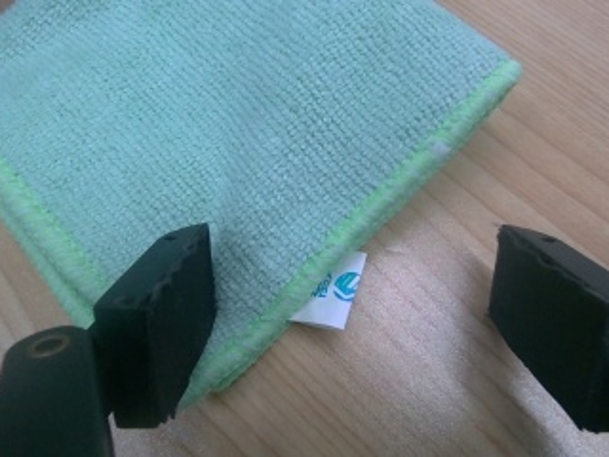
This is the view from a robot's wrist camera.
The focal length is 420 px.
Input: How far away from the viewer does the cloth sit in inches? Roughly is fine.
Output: 4 inches.
